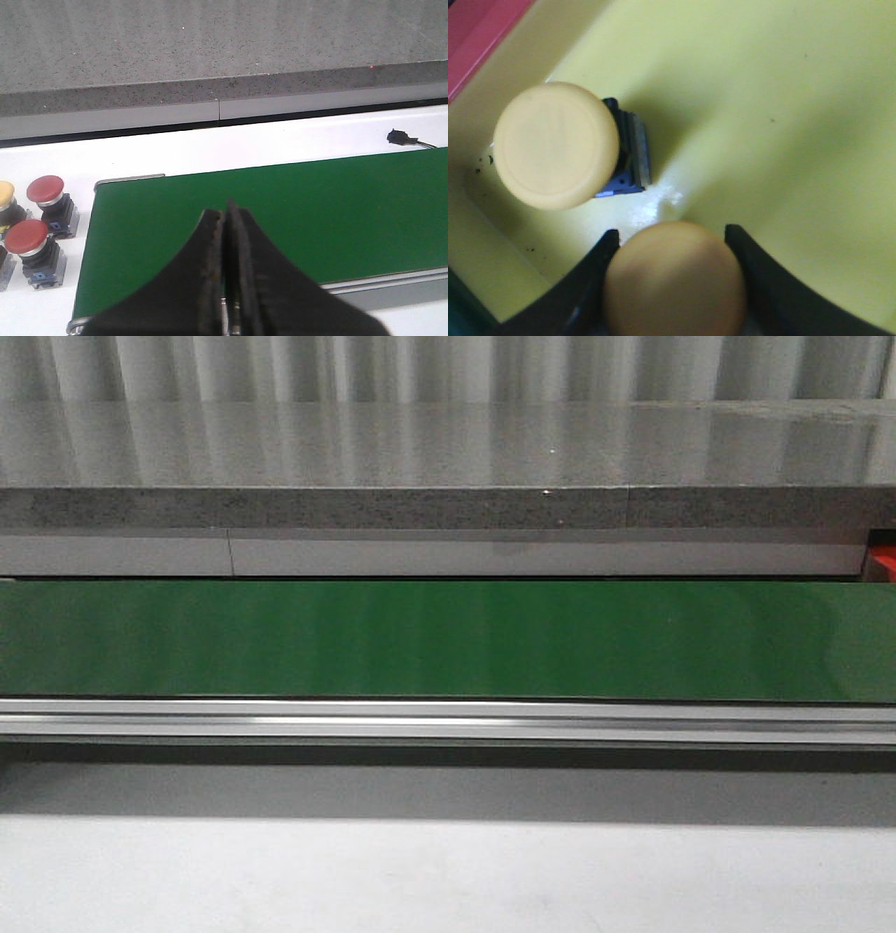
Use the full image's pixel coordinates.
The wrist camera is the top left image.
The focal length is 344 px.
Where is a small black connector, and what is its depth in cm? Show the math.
Pixel: (399, 136)
Edge pixels: (388, 135), (433, 145)
Span in the image = √((433 - 388)² + (145 - 135)²) = 46 px
Actual span ≈ 6.9 cm
Distance from the camera = focal length · actual span / span in the image = 344 · 6.9 / 46 = 51.6 cm
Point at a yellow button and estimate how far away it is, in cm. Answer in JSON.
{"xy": [4, 194], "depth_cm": 37.5}
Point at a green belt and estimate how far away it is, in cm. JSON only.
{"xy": [322, 210], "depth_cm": 36.1}
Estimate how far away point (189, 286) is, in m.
0.07
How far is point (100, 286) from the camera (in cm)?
30.3
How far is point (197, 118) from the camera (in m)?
0.57
